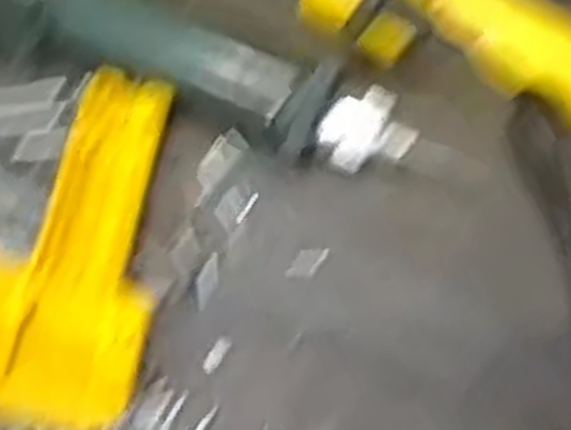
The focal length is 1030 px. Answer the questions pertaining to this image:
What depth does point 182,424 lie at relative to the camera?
0.394 meters

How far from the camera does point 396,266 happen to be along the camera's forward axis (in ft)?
1.398

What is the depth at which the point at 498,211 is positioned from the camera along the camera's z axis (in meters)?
0.427

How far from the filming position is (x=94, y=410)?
0.369m

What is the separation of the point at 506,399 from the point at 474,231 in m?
0.068

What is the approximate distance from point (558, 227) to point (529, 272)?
0.021m

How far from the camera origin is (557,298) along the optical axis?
1.368ft

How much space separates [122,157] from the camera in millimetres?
419

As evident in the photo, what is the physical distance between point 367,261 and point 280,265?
35 mm

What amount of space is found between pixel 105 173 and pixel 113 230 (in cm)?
2.4

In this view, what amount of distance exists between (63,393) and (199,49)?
151 mm

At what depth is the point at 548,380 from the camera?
40.9cm

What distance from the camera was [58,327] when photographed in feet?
1.259

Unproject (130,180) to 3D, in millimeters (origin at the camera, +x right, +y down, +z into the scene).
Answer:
(-63, -14, 417)

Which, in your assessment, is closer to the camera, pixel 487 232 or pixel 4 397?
pixel 4 397

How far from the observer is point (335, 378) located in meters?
0.409

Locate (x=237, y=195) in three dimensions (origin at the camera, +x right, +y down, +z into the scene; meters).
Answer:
(-0.020, -0.008, 0.430)

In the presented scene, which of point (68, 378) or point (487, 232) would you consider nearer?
point (68, 378)

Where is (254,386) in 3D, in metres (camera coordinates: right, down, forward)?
(-0.012, 0.067, 0.403)

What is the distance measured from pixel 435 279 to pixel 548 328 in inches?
1.86

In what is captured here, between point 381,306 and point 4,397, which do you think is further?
point 381,306
